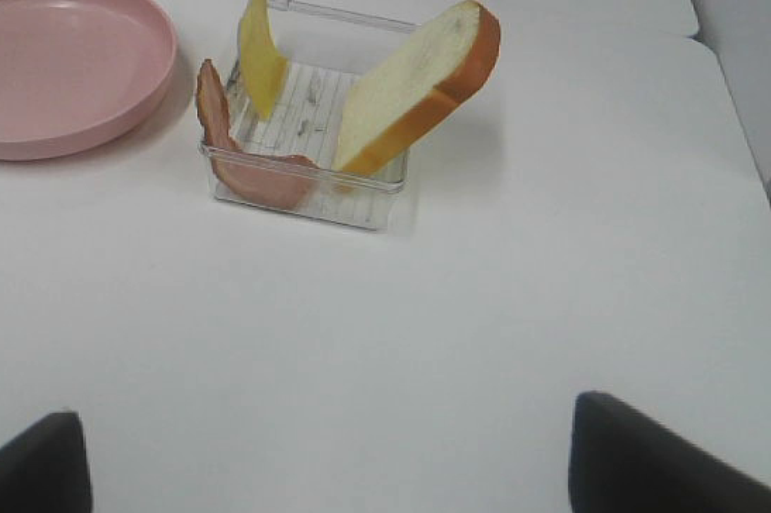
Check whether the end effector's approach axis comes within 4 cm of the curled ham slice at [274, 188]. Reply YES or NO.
NO
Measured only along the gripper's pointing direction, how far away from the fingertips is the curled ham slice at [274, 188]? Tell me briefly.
The approach-axis offset between the TCP and the curled ham slice at [274, 188] is 35 cm.
